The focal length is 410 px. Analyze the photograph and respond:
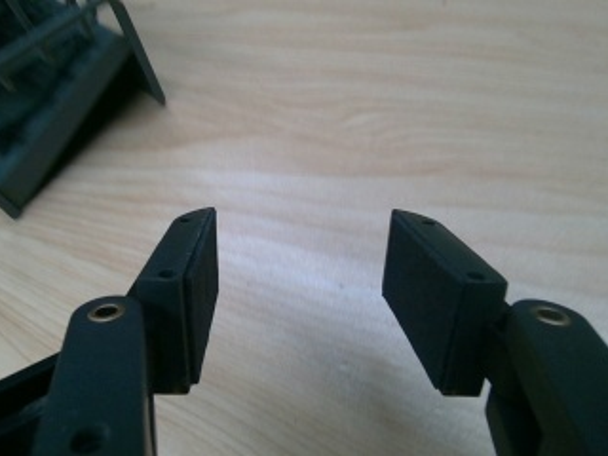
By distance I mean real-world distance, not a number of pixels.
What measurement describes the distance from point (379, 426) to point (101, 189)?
152mm

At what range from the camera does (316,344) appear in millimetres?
138

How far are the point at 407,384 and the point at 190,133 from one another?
0.145m

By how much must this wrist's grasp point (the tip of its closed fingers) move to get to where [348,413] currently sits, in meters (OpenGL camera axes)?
(0.014, -0.050, -0.014)

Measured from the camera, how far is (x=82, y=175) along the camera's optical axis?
190 millimetres

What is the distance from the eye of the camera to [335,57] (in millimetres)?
216

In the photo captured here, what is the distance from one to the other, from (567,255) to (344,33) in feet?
0.508

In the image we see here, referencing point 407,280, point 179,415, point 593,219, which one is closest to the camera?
point 407,280

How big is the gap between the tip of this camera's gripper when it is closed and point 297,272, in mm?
42

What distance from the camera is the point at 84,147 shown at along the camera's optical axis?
20.1cm

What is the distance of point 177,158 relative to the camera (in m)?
0.190

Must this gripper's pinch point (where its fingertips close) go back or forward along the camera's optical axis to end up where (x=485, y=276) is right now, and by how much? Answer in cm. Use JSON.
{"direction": "back", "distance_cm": 3.6}

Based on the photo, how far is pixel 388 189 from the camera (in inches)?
6.65

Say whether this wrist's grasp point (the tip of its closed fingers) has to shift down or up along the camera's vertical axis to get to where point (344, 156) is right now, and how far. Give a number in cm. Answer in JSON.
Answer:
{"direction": "up", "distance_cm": 3.7}

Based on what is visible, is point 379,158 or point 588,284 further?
point 379,158

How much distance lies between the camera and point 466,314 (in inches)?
3.00

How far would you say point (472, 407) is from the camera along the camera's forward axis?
0.410ft

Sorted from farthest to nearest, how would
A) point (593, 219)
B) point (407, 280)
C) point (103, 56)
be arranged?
point (103, 56) > point (593, 219) > point (407, 280)

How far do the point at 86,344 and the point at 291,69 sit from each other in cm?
18.8

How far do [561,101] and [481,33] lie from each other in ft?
0.186

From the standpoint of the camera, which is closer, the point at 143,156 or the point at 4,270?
the point at 4,270

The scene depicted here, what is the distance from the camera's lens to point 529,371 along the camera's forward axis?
63mm

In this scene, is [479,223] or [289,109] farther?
[289,109]

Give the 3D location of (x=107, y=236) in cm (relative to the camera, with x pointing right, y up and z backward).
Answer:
(-8.4, -0.4, -17.0)

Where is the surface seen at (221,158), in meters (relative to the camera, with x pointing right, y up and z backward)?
(-0.038, 0.032, -0.187)

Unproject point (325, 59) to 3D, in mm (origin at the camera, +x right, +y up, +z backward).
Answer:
(11, 88, -216)

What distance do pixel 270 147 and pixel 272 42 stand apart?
8.0cm
